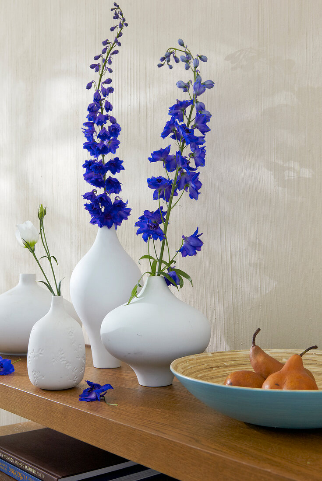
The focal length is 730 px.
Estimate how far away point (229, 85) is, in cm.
127.7
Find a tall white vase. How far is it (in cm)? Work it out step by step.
Pixel: (102, 288)
Edges: (94, 366), (109, 229)
Span in the image = sqrt((109 - 94)^2 + (366 - 229)^2) = 138 px
Actual span ≈ 23.1 cm
Distance from the camera = focal length * actual span / span in the image = 730 * 23.1 / 138 = 122.2 cm
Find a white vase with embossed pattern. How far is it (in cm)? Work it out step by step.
Pixel: (56, 350)
Edges: (54, 389), (58, 296)
Span in the image = sqrt((58 - 54)^2 + (389 - 296)^2) = 93 px
Actual span ≈ 13.9 cm
Distance from the camera = focal length * actual span / span in the image = 730 * 13.9 / 93 = 109.1 cm
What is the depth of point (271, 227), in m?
1.206
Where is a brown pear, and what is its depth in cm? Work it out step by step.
Pixel: (291, 375)
Edges: (262, 388), (317, 347)
Span in the image = sqrt((317 - 262)^2 + (388 - 347)^2) = 69 px
Actual span ≈ 8.1 cm
Distance from the camera = focal length * actual span / span in the image = 730 * 8.1 / 69 = 85.7 cm
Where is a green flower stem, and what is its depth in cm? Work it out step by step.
Pixel: (171, 196)
Edges: (157, 275), (194, 70)
Span in the image = sqrt((194 - 157)^2 + (275 - 70)^2) = 208 px
Actual span ≈ 32.0 cm
Distance from the camera = focal length * actual span / span in the image = 730 * 32.0 / 208 = 112.3 cm
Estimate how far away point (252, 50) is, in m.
1.242
